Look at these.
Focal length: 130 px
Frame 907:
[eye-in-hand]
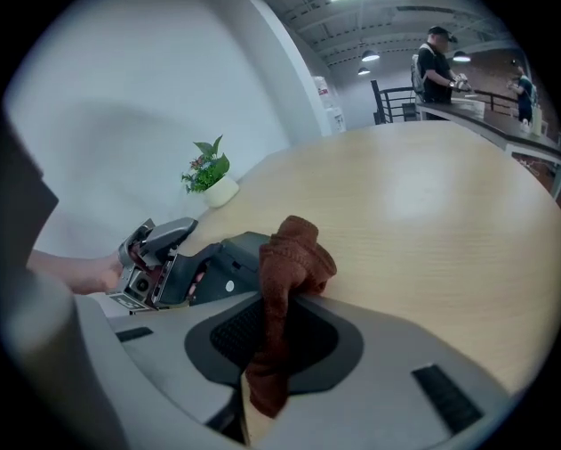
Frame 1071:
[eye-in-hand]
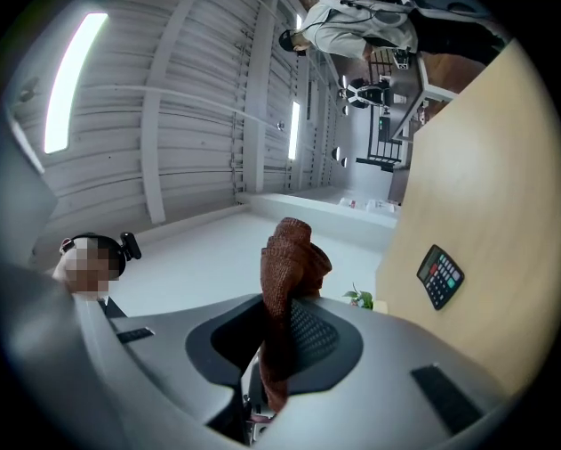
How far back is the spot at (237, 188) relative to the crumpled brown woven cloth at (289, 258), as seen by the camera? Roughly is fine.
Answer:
Taking the crumpled brown woven cloth at (289, 258) as the reference, the spot at (237, 188) is farther away by 228 centimetres.
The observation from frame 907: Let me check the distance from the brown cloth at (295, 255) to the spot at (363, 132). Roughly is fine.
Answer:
Measured in 3D, the distance from the brown cloth at (295, 255) to the spot at (363, 132) is 60 centimetres.
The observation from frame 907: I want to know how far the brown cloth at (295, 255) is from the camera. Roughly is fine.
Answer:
The brown cloth at (295, 255) appears at a camera distance of 11 centimetres.
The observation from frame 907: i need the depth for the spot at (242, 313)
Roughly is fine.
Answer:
The distance between the lens and the spot at (242, 313) is 7 centimetres.
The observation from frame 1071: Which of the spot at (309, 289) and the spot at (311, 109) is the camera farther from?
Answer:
Looking at the spot at (309, 289) and the spot at (311, 109), the one further back is the spot at (311, 109).
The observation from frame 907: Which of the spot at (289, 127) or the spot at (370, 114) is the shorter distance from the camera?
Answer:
Of the spot at (289, 127) and the spot at (370, 114), the shallower in depth is the spot at (289, 127).
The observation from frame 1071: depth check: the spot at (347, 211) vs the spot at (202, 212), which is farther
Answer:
Given the spot at (347, 211) and the spot at (202, 212), the farther one from the lens is the spot at (202, 212).
